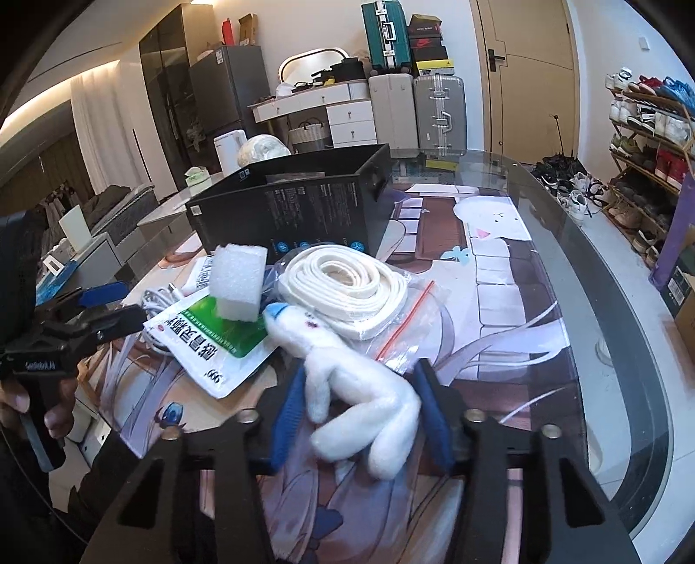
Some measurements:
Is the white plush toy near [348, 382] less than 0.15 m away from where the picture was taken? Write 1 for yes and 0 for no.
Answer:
1
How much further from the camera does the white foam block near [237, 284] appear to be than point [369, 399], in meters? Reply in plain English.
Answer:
The gap is 0.025 m.
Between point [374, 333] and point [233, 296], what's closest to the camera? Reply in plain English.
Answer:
Point [233, 296] is closer to the camera.
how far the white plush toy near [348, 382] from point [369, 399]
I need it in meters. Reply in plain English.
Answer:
Best guess: 0.011 m.
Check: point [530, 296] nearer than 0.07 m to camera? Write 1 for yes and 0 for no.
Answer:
0
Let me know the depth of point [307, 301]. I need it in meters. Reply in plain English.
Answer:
It's 0.158 m away.
